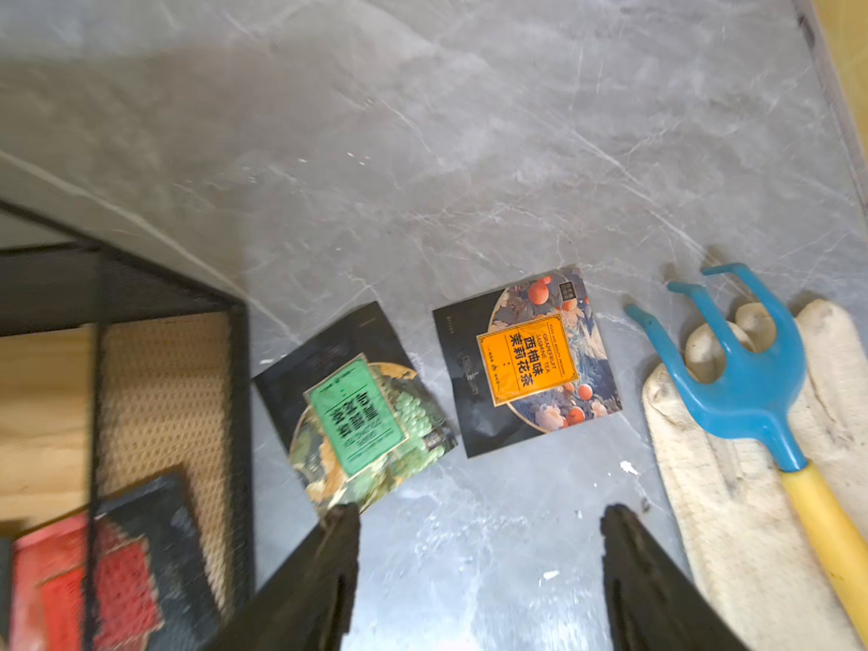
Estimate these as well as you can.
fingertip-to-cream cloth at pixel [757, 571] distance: 21.2 cm
